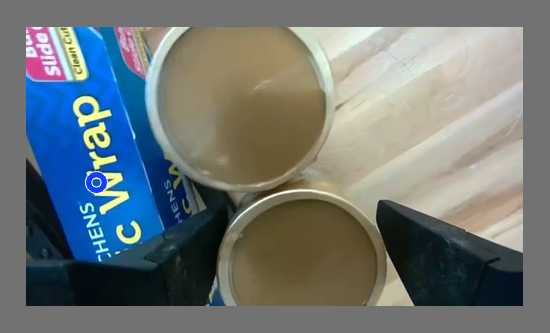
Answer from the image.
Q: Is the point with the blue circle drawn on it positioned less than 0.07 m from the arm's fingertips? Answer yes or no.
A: no
